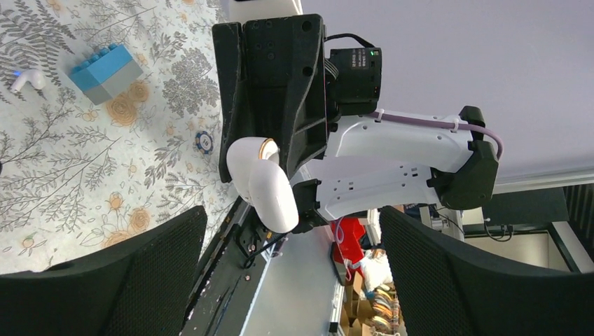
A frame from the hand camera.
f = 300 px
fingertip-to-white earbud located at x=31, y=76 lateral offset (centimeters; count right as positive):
-25.1
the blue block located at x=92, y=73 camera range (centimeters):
31.4
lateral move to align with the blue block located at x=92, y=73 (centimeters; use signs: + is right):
-21.5
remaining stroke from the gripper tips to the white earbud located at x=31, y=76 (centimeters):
16.8
